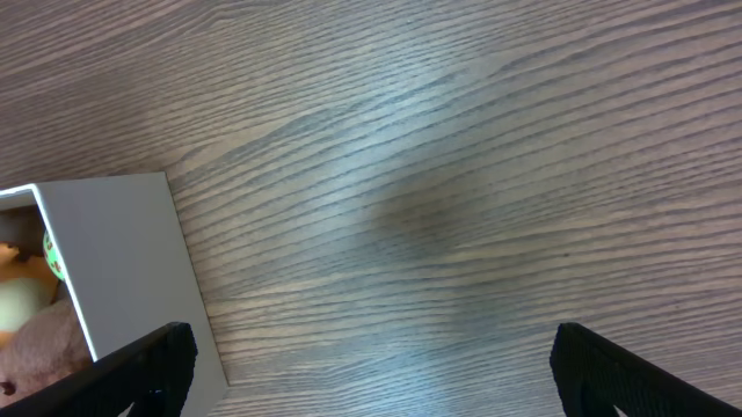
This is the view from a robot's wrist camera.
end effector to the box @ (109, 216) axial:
131 mm
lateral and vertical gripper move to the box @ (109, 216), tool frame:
158 mm to the left / 28 mm down
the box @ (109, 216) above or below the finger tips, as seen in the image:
Above
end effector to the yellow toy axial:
147 mm
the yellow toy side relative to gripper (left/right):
Left
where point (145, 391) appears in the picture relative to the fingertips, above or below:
Below
